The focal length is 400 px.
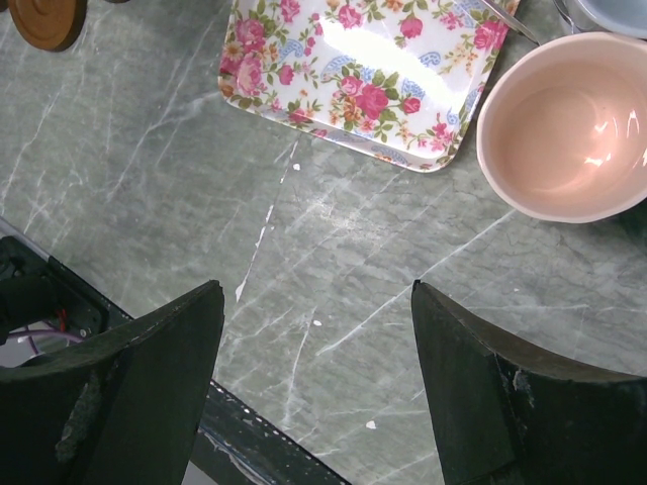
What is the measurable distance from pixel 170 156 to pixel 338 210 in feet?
0.621

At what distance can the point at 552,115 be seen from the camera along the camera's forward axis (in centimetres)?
25.9

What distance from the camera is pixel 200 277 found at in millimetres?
414

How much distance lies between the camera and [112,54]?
15.96 inches

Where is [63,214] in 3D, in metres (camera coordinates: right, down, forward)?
(-0.331, -0.032, 0.486)

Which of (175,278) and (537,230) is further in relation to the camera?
(175,278)

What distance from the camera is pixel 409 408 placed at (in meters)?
0.346

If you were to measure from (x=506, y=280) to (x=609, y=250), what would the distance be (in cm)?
6.8

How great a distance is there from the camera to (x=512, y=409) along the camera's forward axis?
6.5cm

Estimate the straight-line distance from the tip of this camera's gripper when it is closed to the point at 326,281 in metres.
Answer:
0.208

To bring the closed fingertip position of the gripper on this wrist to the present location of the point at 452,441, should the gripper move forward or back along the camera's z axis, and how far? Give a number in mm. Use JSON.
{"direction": "back", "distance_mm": 51}

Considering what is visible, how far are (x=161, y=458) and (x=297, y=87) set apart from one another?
0.295m

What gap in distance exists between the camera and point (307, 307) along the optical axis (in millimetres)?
369

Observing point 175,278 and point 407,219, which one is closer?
point 407,219

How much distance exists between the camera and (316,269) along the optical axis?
357mm

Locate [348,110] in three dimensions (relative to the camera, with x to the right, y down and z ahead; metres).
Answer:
(0.014, -0.103, 0.316)

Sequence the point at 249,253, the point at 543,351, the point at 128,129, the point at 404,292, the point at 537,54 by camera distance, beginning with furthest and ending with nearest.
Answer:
the point at 128,129
the point at 249,253
the point at 404,292
the point at 537,54
the point at 543,351

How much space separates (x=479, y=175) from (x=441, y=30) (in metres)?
0.106

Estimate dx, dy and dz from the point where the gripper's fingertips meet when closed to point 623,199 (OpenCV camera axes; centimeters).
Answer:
(14.6, -3.8, 4.0)

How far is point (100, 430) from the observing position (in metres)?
0.071

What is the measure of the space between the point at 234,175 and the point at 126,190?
0.479 feet

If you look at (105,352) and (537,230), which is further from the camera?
(537,230)

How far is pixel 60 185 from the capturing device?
1.565 feet

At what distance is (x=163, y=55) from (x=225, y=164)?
0.124m

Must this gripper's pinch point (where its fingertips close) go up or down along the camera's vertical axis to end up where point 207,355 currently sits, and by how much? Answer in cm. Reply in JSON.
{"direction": "down", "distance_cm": 1.9}

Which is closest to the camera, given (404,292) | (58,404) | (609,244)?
(58,404)

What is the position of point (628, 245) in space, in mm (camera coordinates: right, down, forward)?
(197, 3, 260)
